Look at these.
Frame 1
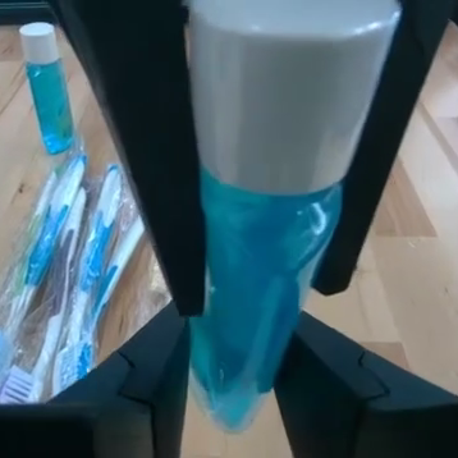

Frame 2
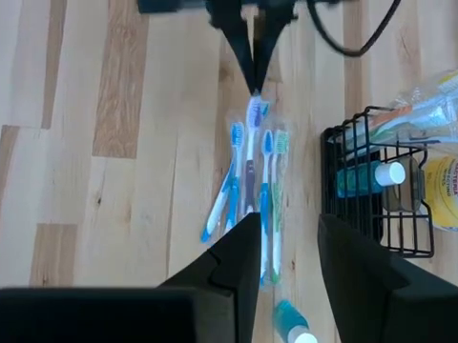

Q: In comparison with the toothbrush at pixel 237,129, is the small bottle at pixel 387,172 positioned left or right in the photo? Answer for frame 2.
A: right
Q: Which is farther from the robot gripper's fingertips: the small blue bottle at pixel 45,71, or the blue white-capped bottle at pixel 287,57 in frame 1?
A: small blue bottle
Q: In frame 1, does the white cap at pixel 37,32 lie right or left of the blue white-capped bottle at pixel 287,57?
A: left
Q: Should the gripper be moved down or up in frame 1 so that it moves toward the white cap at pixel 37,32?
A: up
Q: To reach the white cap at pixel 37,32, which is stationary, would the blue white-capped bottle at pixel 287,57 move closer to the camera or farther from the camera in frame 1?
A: farther
